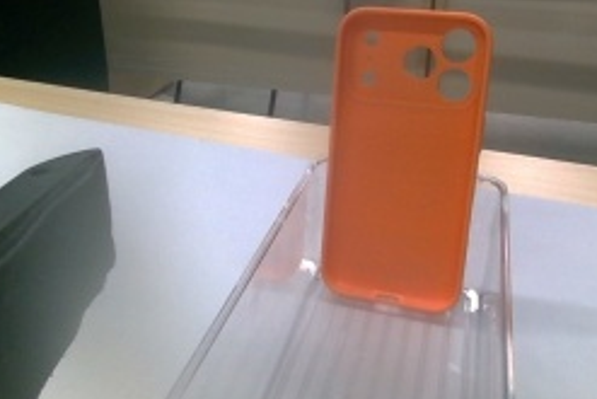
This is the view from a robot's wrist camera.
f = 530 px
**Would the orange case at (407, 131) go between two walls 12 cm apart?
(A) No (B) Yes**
(B) Yes

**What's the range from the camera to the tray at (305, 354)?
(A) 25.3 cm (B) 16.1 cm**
(A) 25.3 cm

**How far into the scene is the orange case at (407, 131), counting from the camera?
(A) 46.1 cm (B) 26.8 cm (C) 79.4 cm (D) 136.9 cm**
(B) 26.8 cm

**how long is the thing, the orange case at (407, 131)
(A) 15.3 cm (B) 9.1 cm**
(A) 15.3 cm

